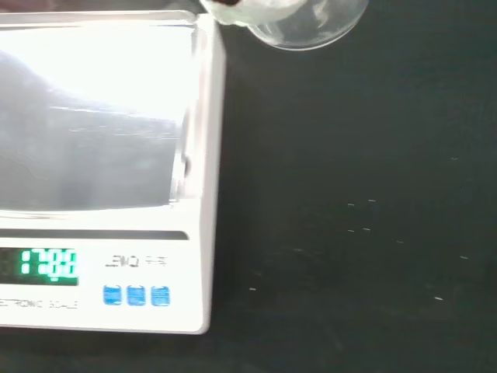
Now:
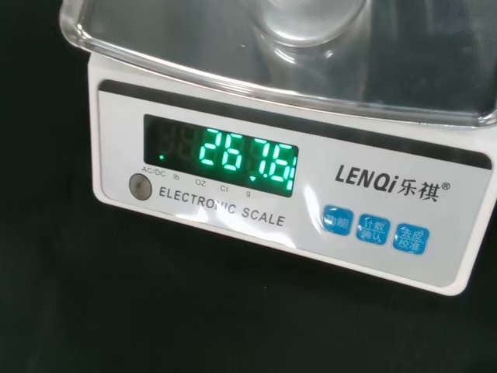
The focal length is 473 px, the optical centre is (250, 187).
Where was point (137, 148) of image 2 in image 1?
out of view
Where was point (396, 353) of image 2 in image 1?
out of view
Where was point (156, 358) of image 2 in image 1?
out of view
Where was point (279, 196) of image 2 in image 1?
[70, 286]
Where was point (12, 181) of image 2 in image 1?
out of view
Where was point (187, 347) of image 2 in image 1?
out of view
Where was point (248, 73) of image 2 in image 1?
[30, 207]
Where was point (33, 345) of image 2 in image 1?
out of view
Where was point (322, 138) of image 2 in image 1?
[91, 240]
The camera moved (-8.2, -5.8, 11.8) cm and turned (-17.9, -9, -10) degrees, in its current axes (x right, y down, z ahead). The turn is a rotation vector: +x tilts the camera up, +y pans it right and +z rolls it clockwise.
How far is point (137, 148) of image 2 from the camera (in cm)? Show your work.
Match in image 1: out of view, so can't triangulate
Depth ≈ 23.7 cm
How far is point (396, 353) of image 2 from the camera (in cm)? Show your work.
Match in image 1: out of view, so can't triangulate
Depth ≈ 23.1 cm
